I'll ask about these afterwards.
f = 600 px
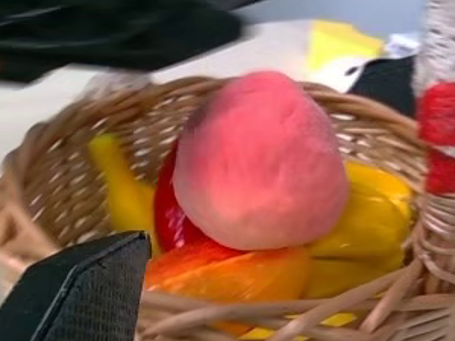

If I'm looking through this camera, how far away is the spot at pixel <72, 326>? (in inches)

2.8 inches

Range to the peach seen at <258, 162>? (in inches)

8.9 inches

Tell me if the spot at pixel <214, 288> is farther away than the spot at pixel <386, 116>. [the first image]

no

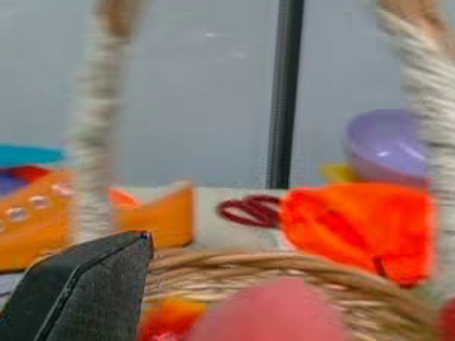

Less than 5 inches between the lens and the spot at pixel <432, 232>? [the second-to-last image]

no

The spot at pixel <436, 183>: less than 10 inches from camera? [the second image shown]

yes

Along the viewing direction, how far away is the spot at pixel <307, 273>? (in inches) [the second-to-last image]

9.9 inches

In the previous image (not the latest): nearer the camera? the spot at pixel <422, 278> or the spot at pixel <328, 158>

the spot at pixel <422, 278>

